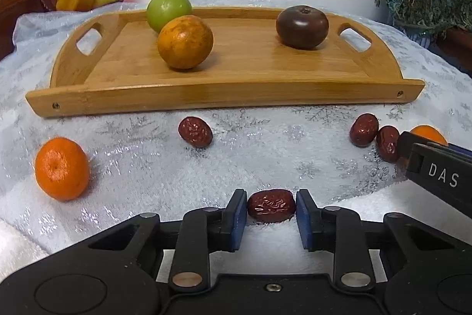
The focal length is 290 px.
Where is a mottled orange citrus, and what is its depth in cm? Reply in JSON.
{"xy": [185, 41], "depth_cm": 24.4}
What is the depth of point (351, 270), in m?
0.064
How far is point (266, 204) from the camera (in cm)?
13.5
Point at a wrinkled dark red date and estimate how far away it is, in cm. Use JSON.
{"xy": [272, 206], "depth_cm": 13.4}
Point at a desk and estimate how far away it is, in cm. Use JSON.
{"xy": [467, 100], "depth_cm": 33.7}
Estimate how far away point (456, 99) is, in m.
0.325
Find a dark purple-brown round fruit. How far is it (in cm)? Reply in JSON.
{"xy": [302, 27], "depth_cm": 32.7}
